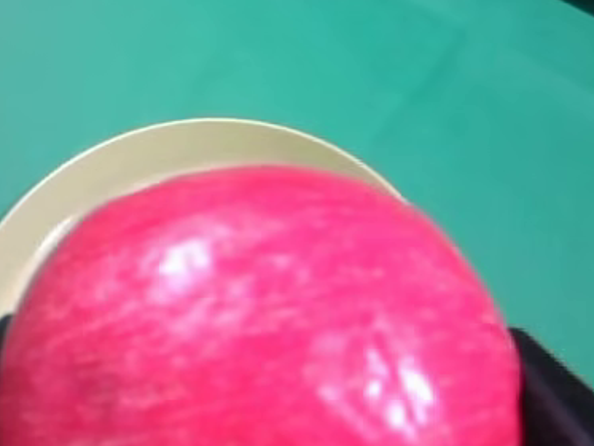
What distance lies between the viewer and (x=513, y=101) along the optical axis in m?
0.421

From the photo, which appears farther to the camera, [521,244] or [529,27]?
[529,27]

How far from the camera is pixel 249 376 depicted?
3.42 inches

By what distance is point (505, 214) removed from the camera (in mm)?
387

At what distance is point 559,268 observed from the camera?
373 millimetres

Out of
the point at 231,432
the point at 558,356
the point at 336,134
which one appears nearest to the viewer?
the point at 231,432

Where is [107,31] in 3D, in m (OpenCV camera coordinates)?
(-0.084, -0.086, 0.427)

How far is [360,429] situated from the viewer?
0.282 feet

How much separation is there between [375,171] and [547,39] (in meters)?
0.115

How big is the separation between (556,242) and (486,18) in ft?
0.403

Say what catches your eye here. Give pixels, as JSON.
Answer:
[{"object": "apple", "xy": [257, 368]}, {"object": "yellow plate", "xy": [56, 225]}]

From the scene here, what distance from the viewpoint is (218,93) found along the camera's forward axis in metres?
0.410

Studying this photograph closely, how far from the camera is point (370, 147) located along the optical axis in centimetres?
40.1

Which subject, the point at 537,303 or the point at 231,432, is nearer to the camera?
the point at 231,432

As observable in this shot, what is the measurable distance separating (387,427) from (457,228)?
0.987ft

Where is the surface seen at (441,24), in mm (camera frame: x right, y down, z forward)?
(66, -90, 444)

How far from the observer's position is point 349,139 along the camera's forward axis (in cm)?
40.3

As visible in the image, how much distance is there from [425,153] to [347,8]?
88 mm
